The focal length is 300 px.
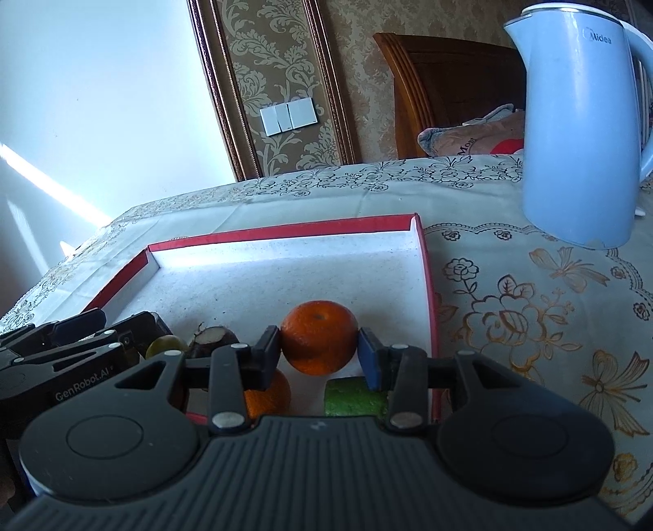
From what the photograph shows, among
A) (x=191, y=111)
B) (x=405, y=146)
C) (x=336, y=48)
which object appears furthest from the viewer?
(x=405, y=146)

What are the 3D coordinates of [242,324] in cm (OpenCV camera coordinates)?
(-5.9, 5.2, 23.3)

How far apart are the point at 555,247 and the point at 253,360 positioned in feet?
0.886

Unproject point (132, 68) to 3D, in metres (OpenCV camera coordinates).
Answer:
(-0.562, -0.579, 0.662)

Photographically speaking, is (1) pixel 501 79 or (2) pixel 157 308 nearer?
(2) pixel 157 308

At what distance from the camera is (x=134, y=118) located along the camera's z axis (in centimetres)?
73.5

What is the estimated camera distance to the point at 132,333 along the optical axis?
17.4 cm

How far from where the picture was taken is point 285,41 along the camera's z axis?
0.774 metres

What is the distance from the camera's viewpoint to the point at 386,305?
21.5cm

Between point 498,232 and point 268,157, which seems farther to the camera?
point 268,157

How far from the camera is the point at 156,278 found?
33.2cm

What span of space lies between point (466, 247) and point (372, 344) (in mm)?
186

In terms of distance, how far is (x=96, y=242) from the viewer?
57.2 centimetres

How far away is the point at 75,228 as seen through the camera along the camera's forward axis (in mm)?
775

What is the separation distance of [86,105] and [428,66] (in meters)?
1.216

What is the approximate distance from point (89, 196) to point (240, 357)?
999 mm

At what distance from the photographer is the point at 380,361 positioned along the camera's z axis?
0.098m

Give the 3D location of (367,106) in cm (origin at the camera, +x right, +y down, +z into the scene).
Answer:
(18.7, -56.7, 102.7)

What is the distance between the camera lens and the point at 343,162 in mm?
1014

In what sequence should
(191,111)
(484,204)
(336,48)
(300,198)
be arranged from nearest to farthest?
(484,204) < (300,198) < (191,111) < (336,48)

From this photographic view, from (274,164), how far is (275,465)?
0.951m

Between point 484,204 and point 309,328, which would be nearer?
point 309,328

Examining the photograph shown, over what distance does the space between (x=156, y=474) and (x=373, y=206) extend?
0.361m
